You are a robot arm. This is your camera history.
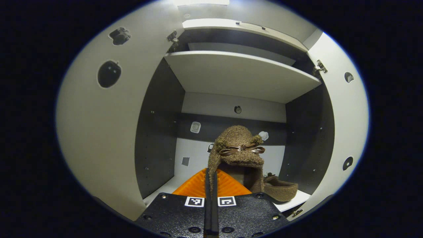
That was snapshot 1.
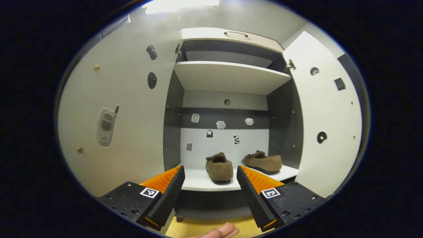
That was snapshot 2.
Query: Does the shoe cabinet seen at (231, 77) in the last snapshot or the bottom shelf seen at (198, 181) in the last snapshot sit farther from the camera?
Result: The shoe cabinet.
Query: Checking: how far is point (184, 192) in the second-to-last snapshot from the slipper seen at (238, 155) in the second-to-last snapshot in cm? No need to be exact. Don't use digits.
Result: Eight centimetres.
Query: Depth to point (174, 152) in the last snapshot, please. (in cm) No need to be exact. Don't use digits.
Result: Forty-one centimetres.
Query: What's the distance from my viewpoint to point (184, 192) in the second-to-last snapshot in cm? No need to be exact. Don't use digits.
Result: Seven centimetres.
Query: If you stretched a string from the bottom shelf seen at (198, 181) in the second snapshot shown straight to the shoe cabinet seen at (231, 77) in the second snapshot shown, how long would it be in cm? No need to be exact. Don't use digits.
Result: Forty-seven centimetres.
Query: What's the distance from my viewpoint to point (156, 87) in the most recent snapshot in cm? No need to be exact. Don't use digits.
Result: Twenty-one centimetres.
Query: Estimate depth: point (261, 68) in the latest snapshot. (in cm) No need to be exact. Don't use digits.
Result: Thirty-three centimetres.
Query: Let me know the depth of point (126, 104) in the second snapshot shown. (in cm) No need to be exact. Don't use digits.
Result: Twelve centimetres.
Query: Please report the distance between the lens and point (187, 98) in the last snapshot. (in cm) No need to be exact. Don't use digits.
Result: Fifty-six centimetres.
